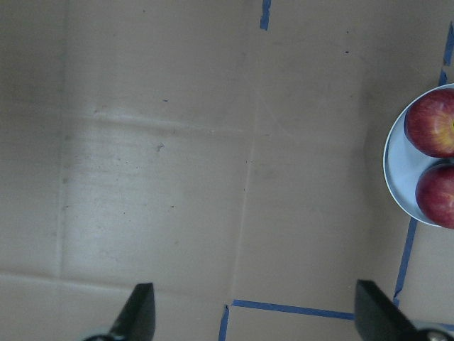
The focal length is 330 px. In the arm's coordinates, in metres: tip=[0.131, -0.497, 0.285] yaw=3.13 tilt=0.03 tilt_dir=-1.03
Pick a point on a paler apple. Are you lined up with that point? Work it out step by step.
Paler apple: pixel (429, 118)
Spot straight below the gripper: (241, 195)
Gap right in the picture ≈ 0.206 m
Gap up in the picture ≈ 0.091 m
Picture right, in the arm's axes = (cos(yaw), sin(yaw)) = (cos(3.13), sin(3.13)) = (-1.000, 0.012)
Picture up, in the arm's axes = (-sin(yaw), cos(yaw)) = (-0.012, -1.000)
Move = gap right × picture right + gap up × picture up = 0.206 × (-1.000, 0.012) + 0.091 × (-0.012, -1.000) = (-0.207, -0.089) m
Goal = tip + move = (0.131, -0.497) + (-0.207, -0.089) = (-0.076, -0.586) m
Length of the move = √((-0.207)² + (-0.089)²) = 0.225 m
Lined up (within 0.02 m)? 0.225 ≥ 0.02, so no
